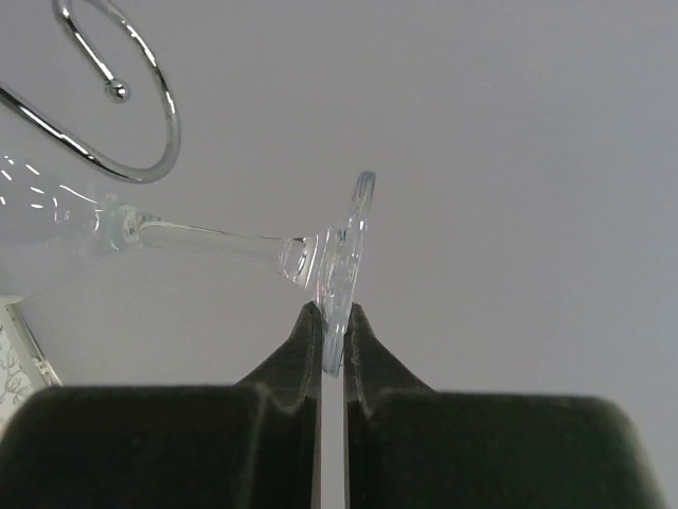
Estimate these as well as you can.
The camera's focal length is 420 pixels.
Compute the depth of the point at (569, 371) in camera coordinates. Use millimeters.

~349 millimeters

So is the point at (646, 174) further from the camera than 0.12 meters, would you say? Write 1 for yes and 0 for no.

1

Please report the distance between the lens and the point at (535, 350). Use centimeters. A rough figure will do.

~35 centimeters

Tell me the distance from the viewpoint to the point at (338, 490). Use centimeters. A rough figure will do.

~46 centimeters

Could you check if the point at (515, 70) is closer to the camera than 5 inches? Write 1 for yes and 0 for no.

0

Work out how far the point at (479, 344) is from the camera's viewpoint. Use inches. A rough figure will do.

~14 inches

